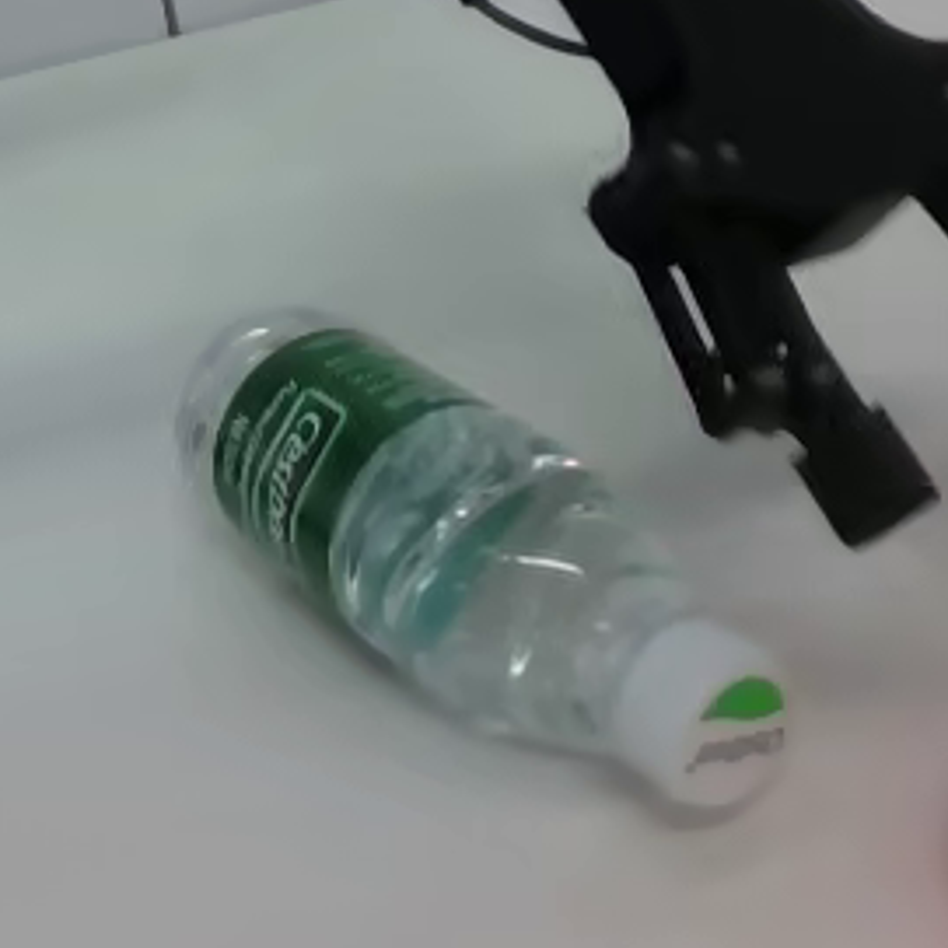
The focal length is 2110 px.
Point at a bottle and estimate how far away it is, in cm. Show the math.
Pixel: (432, 522)
Edge pixels: (403, 668), (577, 458)
Size in the image = sqrt((577 - 403)**2 + (668 - 458)**2) = 273 px
True size ~ 5.9 cm
Distance = focal length * true size / size in the image = 2110 * 5.9 / 273 = 45.6 cm
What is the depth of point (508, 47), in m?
0.843
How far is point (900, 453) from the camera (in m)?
0.413
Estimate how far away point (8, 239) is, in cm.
76.0
